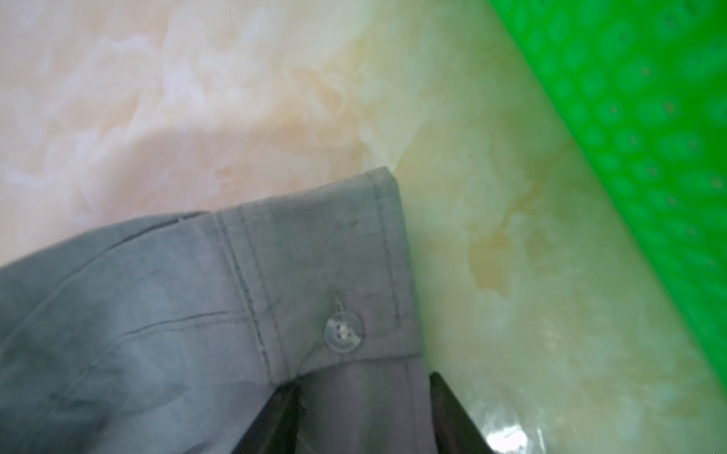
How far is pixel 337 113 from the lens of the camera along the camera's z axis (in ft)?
0.33

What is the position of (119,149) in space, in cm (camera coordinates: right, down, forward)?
(-9.3, -2.8, 10.7)

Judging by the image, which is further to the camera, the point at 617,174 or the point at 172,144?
the point at 172,144

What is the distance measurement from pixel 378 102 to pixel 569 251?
0.08 metres

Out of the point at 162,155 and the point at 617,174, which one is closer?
the point at 617,174

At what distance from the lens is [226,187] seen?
0.10 m

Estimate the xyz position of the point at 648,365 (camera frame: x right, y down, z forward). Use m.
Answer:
(0.092, 0.042, 0.091)

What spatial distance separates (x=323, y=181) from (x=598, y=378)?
110 millimetres

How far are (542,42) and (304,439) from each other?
139 millimetres

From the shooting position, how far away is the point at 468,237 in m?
0.10

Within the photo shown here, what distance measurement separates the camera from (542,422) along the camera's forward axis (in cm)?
9.2

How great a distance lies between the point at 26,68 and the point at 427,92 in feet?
0.52

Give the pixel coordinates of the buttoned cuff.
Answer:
(317, 261)

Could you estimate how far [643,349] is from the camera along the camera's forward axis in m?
0.09

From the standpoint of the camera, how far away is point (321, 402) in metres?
0.10

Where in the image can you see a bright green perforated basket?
(655,110)

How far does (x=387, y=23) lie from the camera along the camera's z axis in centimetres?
10.0

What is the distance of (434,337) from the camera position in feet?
0.31
